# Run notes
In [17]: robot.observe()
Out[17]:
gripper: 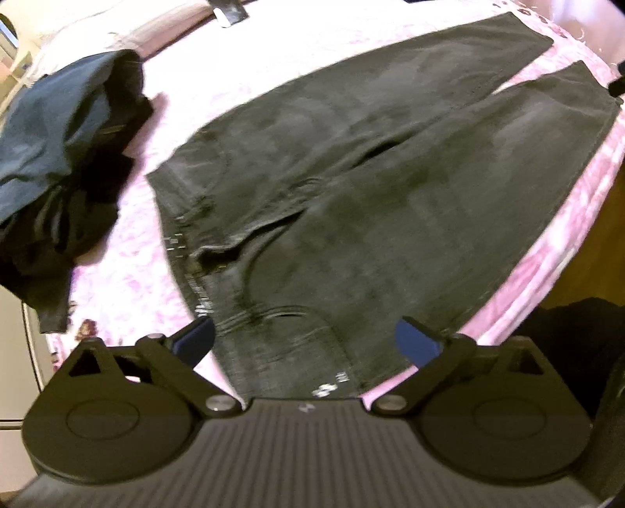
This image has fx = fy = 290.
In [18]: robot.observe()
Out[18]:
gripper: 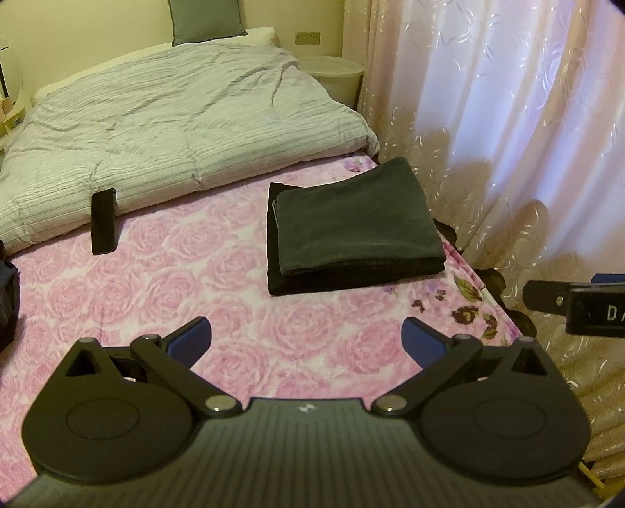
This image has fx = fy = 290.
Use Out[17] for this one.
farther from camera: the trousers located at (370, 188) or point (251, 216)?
point (251, 216)
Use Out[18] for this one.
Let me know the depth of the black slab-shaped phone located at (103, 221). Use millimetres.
615
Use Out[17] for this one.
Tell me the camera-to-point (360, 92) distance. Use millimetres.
393
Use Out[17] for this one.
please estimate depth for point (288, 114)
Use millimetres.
394
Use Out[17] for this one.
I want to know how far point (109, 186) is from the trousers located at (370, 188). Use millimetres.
434
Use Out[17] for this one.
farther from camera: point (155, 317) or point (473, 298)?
point (155, 317)
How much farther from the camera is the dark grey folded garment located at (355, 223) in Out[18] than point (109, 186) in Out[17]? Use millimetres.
149
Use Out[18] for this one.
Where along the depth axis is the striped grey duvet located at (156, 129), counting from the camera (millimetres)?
848
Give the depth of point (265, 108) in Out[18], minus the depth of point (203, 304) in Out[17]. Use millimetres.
558
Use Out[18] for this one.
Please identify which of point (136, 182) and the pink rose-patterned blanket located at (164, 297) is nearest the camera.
pink rose-patterned blanket located at (164, 297)
